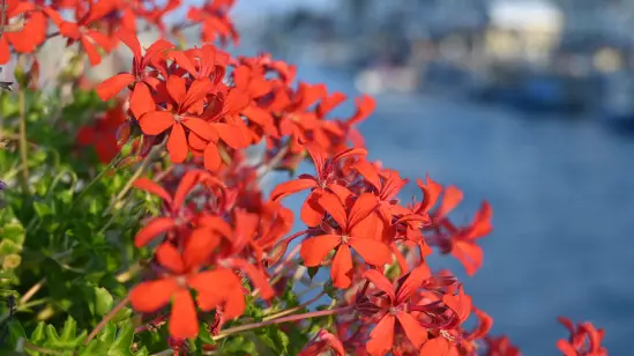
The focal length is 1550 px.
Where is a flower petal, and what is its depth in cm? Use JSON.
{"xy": [184, 316], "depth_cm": 54.8}
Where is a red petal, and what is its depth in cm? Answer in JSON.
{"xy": [214, 287], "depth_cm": 54.7}
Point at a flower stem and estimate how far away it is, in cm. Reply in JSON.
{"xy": [258, 326], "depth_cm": 67.3}
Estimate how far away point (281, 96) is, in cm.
78.5
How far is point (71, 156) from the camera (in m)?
0.947
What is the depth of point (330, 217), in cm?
65.8
